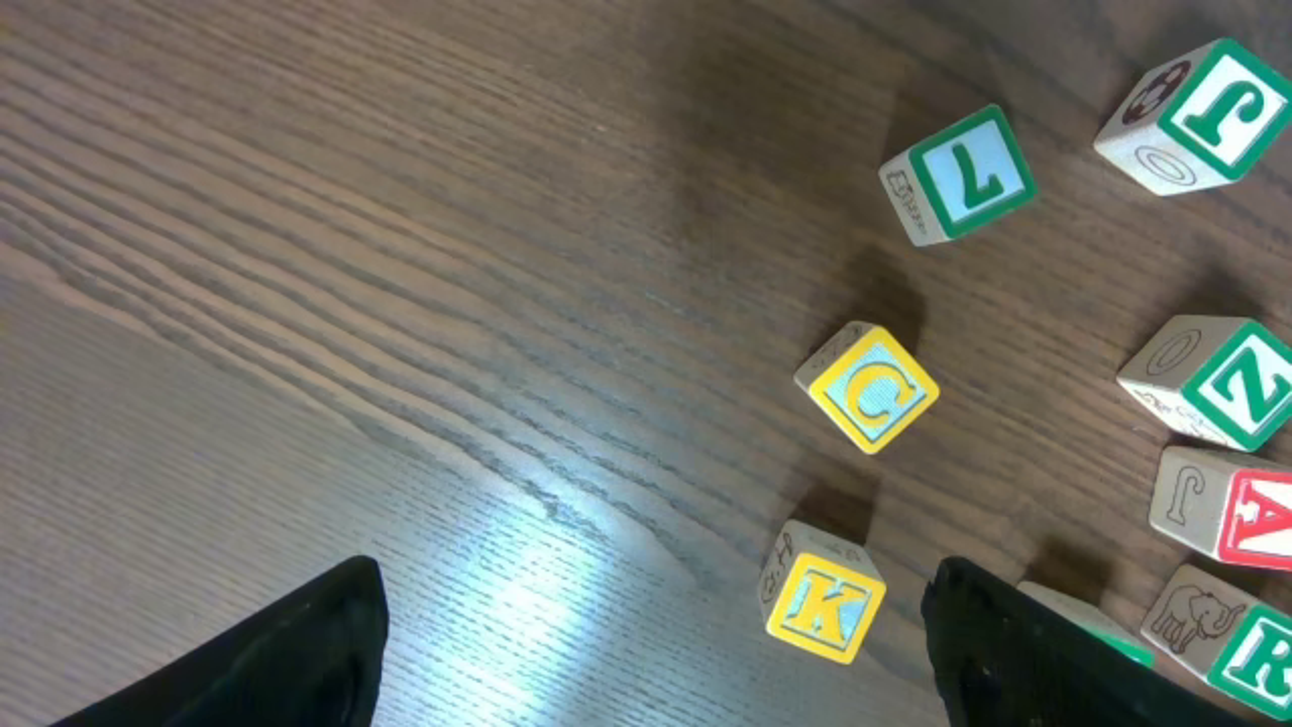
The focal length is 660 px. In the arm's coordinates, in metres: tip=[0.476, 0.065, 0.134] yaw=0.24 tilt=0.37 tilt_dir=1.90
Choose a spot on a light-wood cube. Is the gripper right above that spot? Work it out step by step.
Light-wood cube: at (1208, 374)
Where the gripper would land: (660, 426)
Offset right in the picture ≈ 0.162 m
Offset up in the picture ≈ 0.024 m
Picture right, in the arm's axes = (cos(yaw), sin(yaw)) = (cos(0.24), sin(0.24)) = (0.971, 0.238)
Picture up, in the arm's axes = (-sin(yaw), cos(yaw)) = (-0.238, 0.971)
Move = offset right × picture right + offset up × picture up = 0.162 × (0.971, 0.238) + 0.024 × (-0.238, 0.971) = (0.152, 0.062) m
Goal = tip + move = (0.476, 0.065) + (0.152, 0.062) = (0.628, 0.127) m
Length of the move = √(0.152² + 0.062²) = 0.164 m
Lined up (within 0.02 m)? 0.164 ≥ 0.02, so no
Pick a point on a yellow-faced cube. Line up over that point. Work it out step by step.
Yellow-faced cube: at (863, 380)
Where the gripper would land: (660, 426)
Offset right in the picture ≈ 0.062 m
Offset up in the picture ≈ 0.021 m
Picture right, in the arm's axes = (cos(yaw), sin(yaw)) = (cos(0.24), sin(0.24)) = (0.971, 0.238)
Picture up, in the arm's axes = (-sin(yaw), cos(yaw)) = (-0.238, 0.971)
Move = offset right × picture right + offset up × picture up = 0.062 × (0.971, 0.238) + 0.021 × (-0.238, 0.971) = (0.055, 0.035) m
Goal = tip + move = (0.476, 0.065) + (0.055, 0.035) = (0.531, 0.100) m
Length of the move = √(0.055² + 0.035²) = 0.065 m
Lined up before the move (within 0.02 m)? 0.065 ≥ 0.02, so no
